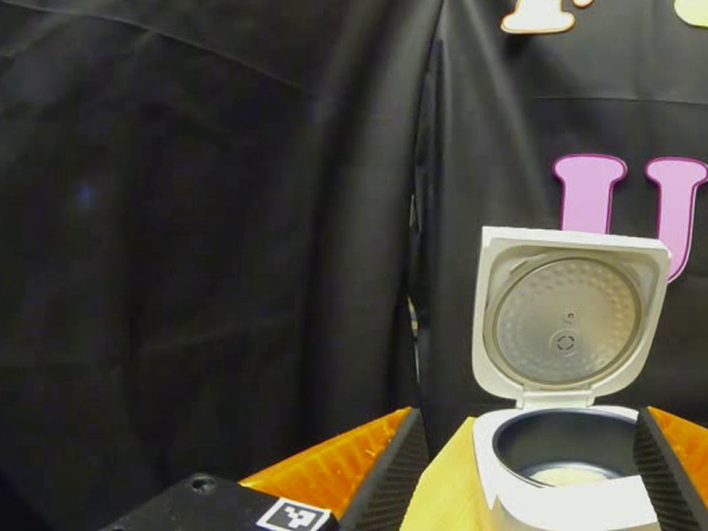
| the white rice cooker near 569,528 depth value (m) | 0.217 |
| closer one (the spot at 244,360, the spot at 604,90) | spot at 244,360 |
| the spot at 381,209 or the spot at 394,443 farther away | spot at 381,209 |
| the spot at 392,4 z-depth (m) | 0.735 |
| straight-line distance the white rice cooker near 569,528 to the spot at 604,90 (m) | 0.849 |
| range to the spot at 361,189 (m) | 0.769 |
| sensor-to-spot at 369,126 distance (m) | 0.766 |
